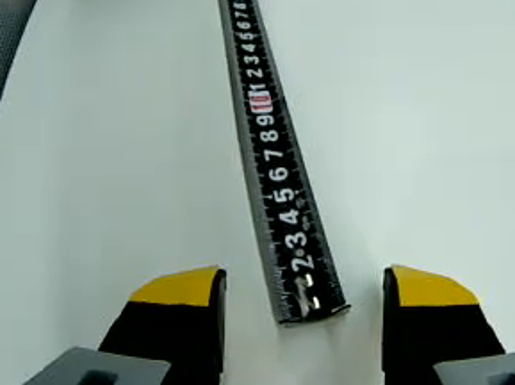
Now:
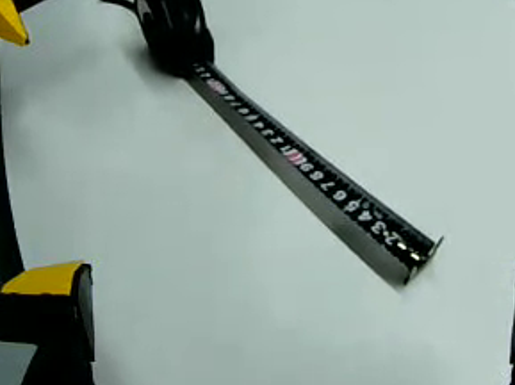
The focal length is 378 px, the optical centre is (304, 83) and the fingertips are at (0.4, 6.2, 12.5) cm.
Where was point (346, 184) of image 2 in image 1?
[295, 162]
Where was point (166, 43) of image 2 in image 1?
out of view
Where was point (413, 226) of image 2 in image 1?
[331, 263]
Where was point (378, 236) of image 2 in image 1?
[287, 252]
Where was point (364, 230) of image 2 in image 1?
[272, 238]
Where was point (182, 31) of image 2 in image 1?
out of view
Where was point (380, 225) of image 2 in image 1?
[299, 238]
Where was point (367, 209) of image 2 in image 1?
[299, 209]
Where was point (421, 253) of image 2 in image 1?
[323, 304]
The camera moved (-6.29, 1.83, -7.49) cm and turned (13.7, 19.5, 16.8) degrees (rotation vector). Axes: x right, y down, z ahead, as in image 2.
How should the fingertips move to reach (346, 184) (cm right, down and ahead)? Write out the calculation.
In image 1: (295, 162)
Lens distortion: small
Without the rotation = (295, 162) rotated by (-13.7, -19.5, -16.8) degrees = (197, 291)
Disparity in x = 197 - 346 = -149 px
Pixels from centre = 197 - 304 = -107 px
Depth = (focal length * move right - pixels from centre * move ahead) / disparity = (378 * (-6.29) - (-107) * (-7.49)) / (-149) = (-2377.62 - 801.43) / (-149) = -3179.05 / (-149) = 21.3 cm
Right of the camera ≈ 2.4 cm
Down from the camera ≈ 5.9 cm
From the fingertips = (right, down, depth) - fingertips = (2.4, 5.9, 21.3) - (0.4, 6.2, 12.5) = (2.0, -0.3, 8.8) cm
Would the fingertips close on that exact spot? no
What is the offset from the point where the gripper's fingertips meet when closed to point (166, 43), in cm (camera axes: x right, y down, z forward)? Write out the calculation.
In image 1: out of view, so can't triangulate
Depth ≈ 30.9 cm
Right of the camera ≈ -11.9 cm
Down from the camera ≈ -3.4 cm
From the fingertips = (right, down, depth) - fingertips = (-11.9, -3.4, 30.9) - (0.4, 6.2, 12.5) = (-12.3, -9.6, 18.4) cm
Would the fingertips close on that exact spot? no
